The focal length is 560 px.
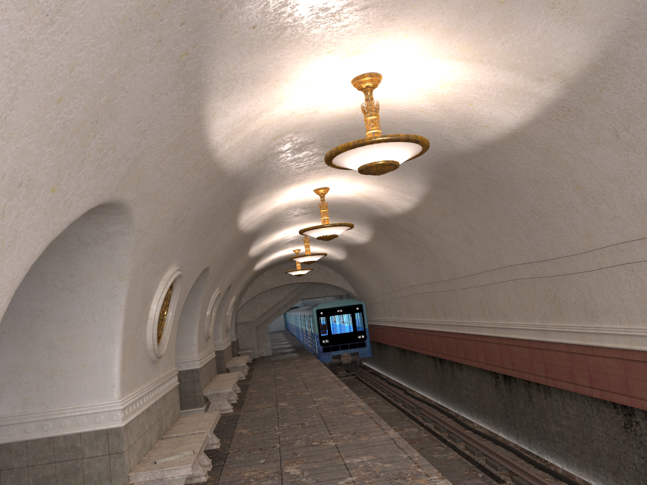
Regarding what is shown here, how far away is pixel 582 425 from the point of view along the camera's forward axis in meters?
7.83

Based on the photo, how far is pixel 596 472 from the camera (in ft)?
25.0

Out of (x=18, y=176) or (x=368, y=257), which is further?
(x=368, y=257)

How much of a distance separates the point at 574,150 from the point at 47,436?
19.4ft

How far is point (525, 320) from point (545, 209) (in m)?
2.57

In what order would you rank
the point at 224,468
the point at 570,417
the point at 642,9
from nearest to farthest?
the point at 642,9, the point at 224,468, the point at 570,417

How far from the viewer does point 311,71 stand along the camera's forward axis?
16.2 ft

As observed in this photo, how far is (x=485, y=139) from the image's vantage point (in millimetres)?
6589

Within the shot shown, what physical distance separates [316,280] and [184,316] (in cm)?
1330

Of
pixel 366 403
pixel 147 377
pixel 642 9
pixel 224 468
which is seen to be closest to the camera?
pixel 642 9

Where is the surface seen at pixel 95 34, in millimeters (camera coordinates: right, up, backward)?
(-1060, 969, -2608)

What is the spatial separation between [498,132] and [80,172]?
4580 millimetres

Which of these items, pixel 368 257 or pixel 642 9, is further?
pixel 368 257

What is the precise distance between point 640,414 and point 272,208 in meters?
6.70

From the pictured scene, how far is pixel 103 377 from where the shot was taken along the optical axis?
5.48 metres

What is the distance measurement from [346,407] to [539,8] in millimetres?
8003

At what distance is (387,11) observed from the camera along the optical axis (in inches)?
165

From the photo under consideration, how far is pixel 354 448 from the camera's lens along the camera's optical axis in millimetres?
7379

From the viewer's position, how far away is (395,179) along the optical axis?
30.1ft

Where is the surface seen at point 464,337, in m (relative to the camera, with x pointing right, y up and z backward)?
(3.01, -2.03, -11.95)

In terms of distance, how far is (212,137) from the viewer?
5.08 metres

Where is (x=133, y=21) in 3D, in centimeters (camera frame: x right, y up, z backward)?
(-94, 110, -278)

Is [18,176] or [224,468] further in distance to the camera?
[224,468]
